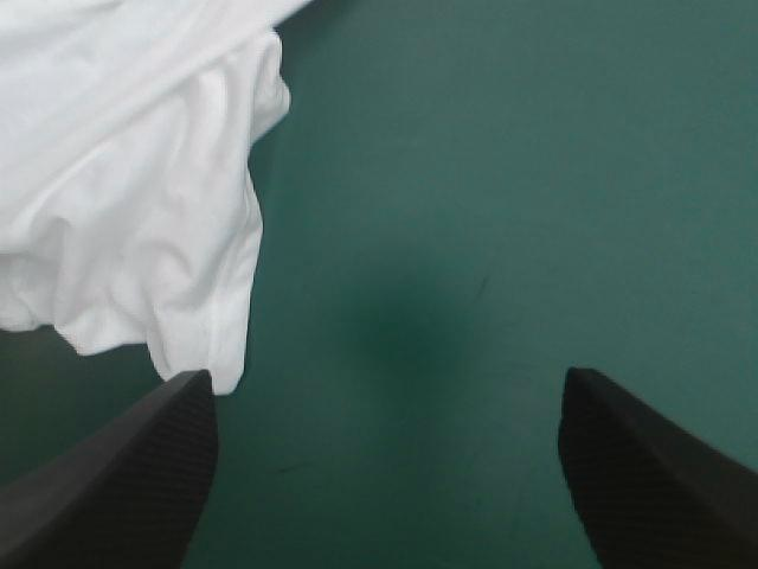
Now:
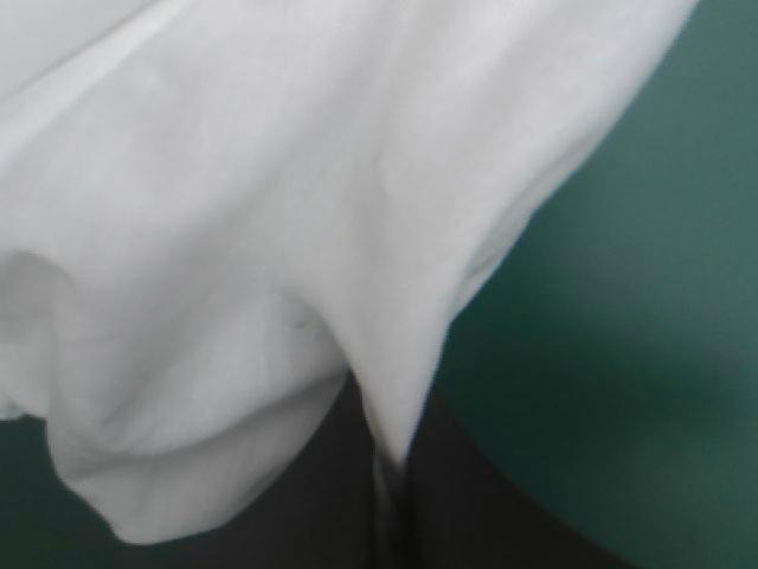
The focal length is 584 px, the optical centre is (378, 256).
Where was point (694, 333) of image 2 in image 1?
[302, 241]
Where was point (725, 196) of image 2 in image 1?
[302, 191]
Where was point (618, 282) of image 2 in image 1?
[274, 227]
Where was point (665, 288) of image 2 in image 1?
[290, 227]
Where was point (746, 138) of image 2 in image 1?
[304, 171]
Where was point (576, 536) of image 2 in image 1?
on the gripper
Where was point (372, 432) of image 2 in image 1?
on the gripper
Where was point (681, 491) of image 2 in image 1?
[311, 300]
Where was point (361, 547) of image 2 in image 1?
on the gripper
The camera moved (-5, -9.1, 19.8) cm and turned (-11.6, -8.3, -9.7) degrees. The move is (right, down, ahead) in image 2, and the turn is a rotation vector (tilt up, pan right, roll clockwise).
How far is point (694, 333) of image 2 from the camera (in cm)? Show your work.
Same point in image 1: (302, 241)
Lens distortion: small
With the camera's turn undone = (302, 241) rotated by (11.6, 8.3, 9.7) degrees = (400, 116)
Disparity in x = 400 - 694 = -294 px
Pixels from centre = 400 - 378 = 22 px
Depth = (focal length * move right - pixels from centre * move ahead) / disparity = (584 * (-5) - 22 * 19.8) / (-294) = (-2920 - 435.6) / (-294) = -3355.6 / (-294) = 11.4 cm
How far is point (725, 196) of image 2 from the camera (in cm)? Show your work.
Same point in image 1: (302, 191)
Lens distortion: small
With the camera's turn undone = (302, 191) rotated by (11.6, 8.3, 9.7) degrees = (408, 63)
Disparity in x = 408 - 725 = -317 px
Pixels from centre = 408 - 378 = 30 px
Depth = (focal length * move right - pixels from centre * move ahead) / disparity = (584 * (-5) - 30 * 19.8) / (-317) = (-2920 - 594) / (-317) = -3514 / (-317) = 11.1 cm
